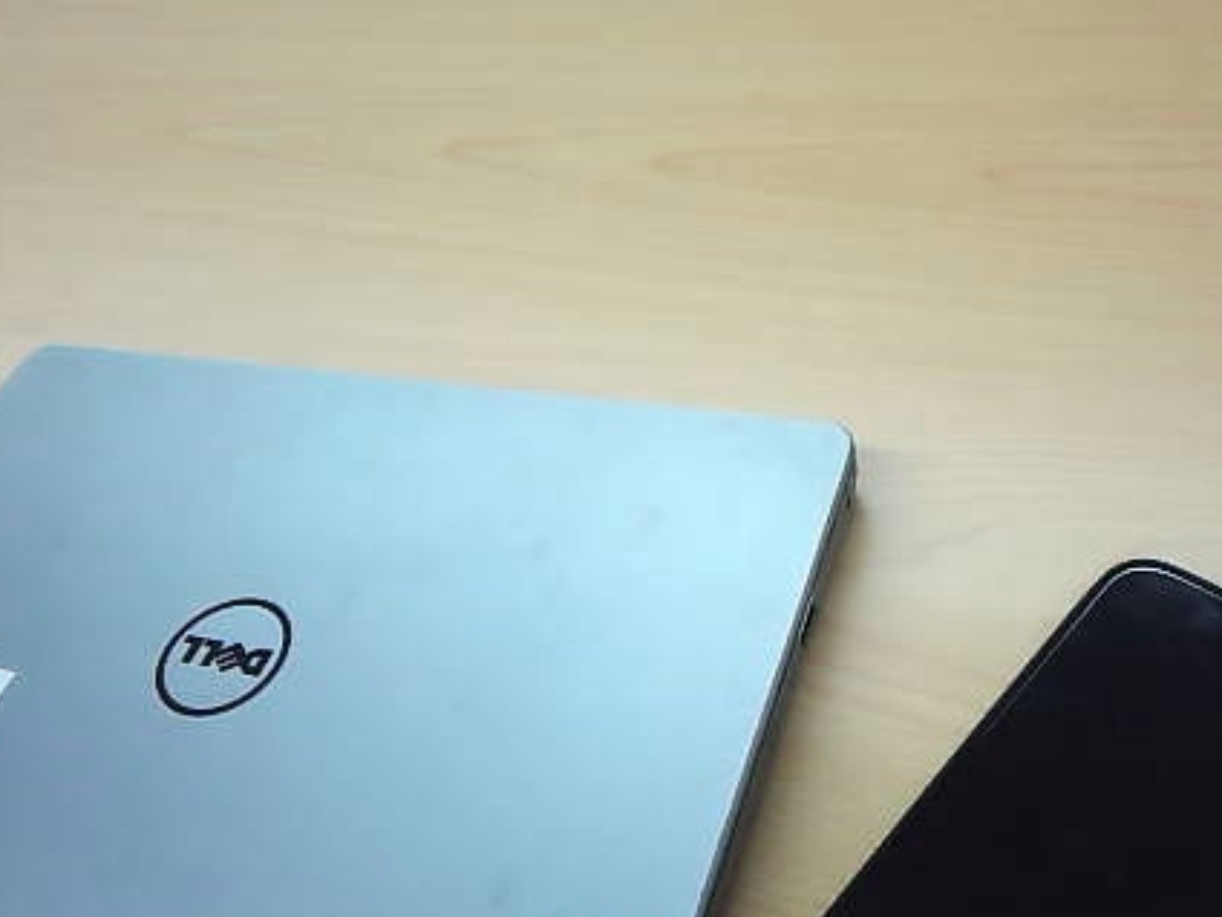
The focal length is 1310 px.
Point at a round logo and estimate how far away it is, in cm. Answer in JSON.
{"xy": [223, 656], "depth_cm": 38.0}
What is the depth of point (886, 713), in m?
0.35
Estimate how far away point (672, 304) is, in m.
0.48
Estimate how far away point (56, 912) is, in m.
0.33
